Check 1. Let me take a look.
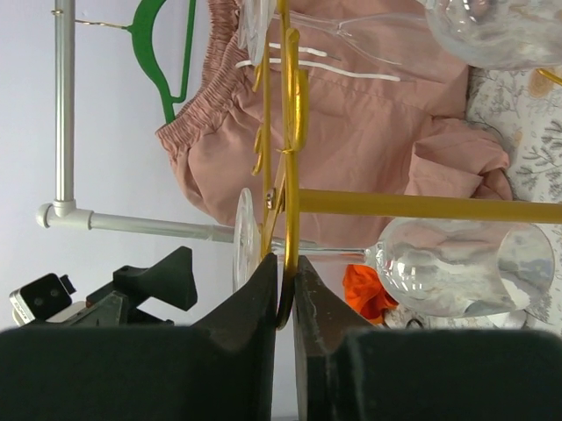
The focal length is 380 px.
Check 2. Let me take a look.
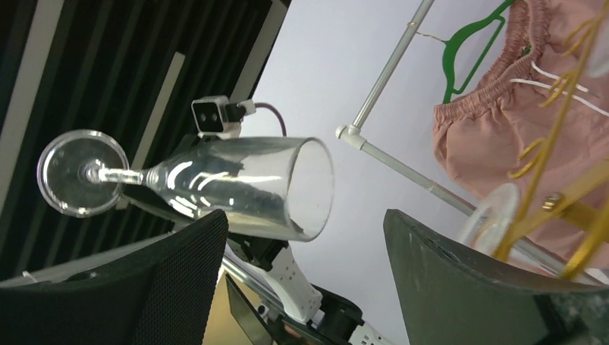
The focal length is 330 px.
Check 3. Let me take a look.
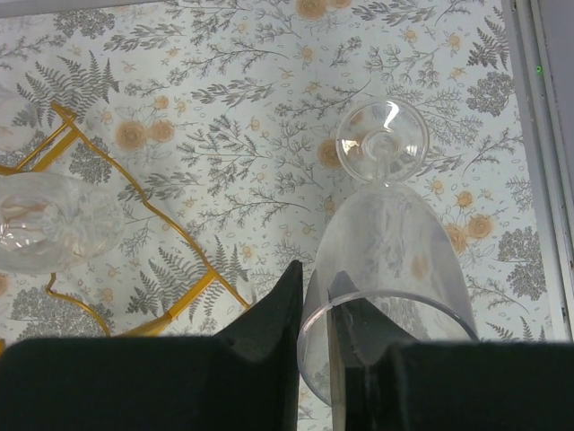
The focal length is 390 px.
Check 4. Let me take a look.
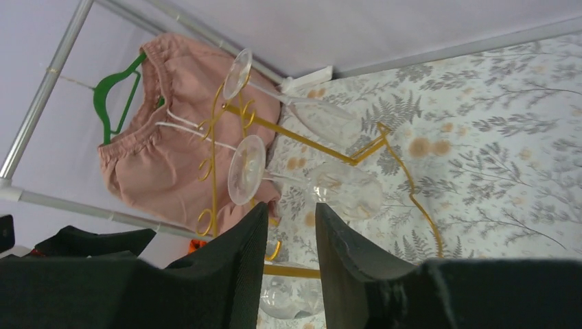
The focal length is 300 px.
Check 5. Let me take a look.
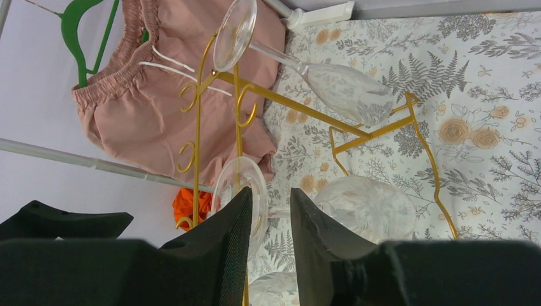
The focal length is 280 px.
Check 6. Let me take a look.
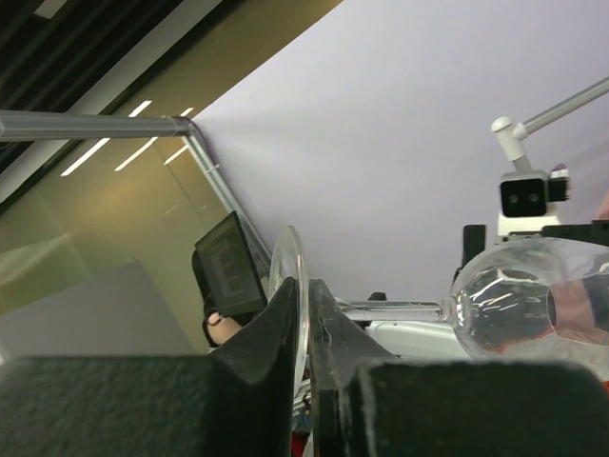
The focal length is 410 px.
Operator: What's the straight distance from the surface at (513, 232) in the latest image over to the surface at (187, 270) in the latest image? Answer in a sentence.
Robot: distance from the surface at (513, 232) in the latest image to the surface at (187, 270) in the latest image is roughly 2.691 m
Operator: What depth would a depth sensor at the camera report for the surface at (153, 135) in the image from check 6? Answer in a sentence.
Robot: The camera is separated from the surface at (153, 135) in the image from check 6 by 0.849 m.
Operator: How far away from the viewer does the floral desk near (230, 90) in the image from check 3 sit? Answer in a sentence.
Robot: The estimated depth of the floral desk near (230, 90) in the image from check 3 from the camera is 0.511 m.
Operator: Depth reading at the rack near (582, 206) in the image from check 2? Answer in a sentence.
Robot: The camera is separated from the rack near (582, 206) in the image from check 2 by 0.129 m.
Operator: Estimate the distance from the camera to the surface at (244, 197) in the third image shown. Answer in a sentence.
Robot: The surface at (244, 197) in the third image shown has a depth from the camera of 0.495 m.
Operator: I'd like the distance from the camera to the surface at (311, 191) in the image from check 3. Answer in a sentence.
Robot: Relative to the camera, the surface at (311, 191) in the image from check 3 sits at a depth of 0.488 m.
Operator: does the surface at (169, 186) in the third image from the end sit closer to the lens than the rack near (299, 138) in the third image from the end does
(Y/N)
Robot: N
